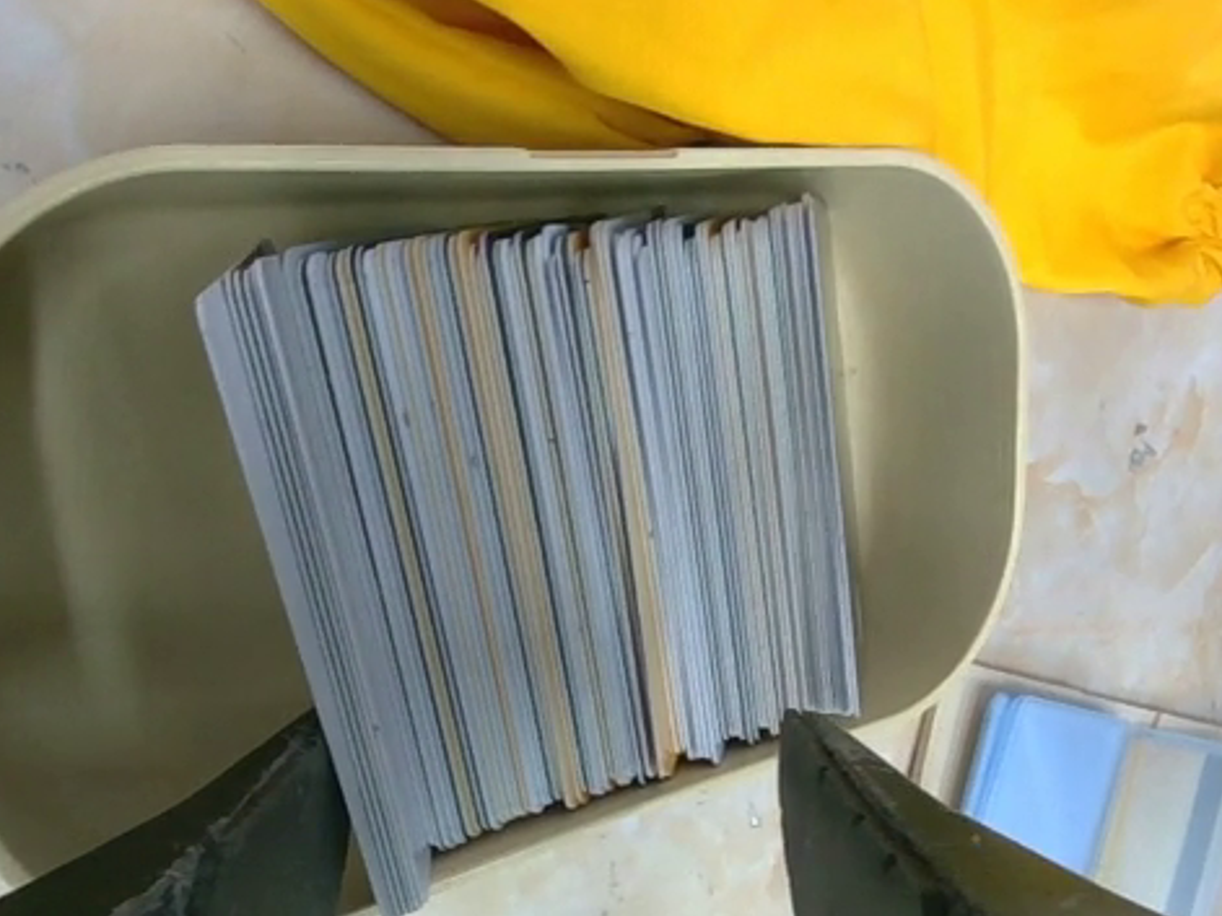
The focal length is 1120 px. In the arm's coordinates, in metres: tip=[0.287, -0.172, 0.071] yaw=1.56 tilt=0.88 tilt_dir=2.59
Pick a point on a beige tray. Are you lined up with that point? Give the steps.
Beige tray: pixel (105, 639)
Where the gripper would land, going straight down: (522, 722)
Offset right in the image ≈ -0.047 m
Offset up in the image ≈ 0.009 m
Image right, in the arm's axes = (cos(yaw), sin(yaw)) = (cos(1.56), sin(1.56)) = (0.011, 1.000)
Image up, in the arm's axes = (-sin(yaw), cos(yaw)) = (-1.000, 0.011)
Move = offset right * image right + offset up * image up = -0.047 * (0.011, 1.000) + 0.009 * (-1.000, 0.011) = (-0.010, -0.047) m
New position = tip + move = (0.287, -0.172) + (-0.010, -0.047) = (0.277, -0.219) m
Distance to move = sqrt((-0.010)^2 + (-0.047)^2) = 0.048 m
Lined up (within 0.02 m)? 0.048 >= 0.02, so no
